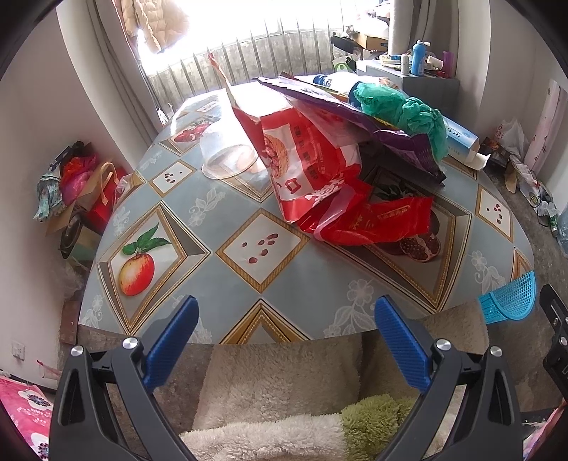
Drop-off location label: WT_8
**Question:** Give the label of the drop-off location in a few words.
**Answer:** WT_8

**Question:** how far away is the crumpled red plastic bag at <369, 220> from the camera in this shot
(Unit: m)
**Answer:** 0.177

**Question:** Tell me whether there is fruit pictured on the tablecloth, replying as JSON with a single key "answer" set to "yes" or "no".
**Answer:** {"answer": "yes"}

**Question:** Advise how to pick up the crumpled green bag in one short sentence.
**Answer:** Pinch a raised fold of the thin plastic gently and lift it slowly.

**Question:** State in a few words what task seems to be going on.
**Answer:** Clearing plastic bags off a table

